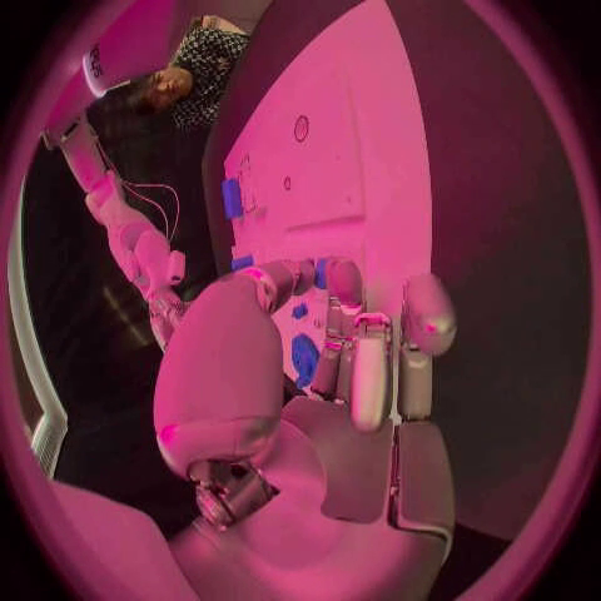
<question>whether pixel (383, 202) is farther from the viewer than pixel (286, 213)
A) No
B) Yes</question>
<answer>A</answer>
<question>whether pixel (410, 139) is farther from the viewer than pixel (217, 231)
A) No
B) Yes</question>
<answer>A</answer>
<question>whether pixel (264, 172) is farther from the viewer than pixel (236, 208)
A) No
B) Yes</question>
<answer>A</answer>
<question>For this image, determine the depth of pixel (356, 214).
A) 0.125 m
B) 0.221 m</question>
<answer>A</answer>
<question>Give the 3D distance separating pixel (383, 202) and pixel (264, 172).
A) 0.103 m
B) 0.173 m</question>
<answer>B</answer>
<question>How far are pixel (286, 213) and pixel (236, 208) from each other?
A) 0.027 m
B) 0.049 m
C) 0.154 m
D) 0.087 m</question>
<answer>C</answer>
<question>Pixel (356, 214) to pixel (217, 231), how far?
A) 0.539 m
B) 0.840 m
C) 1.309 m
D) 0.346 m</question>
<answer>A</answer>
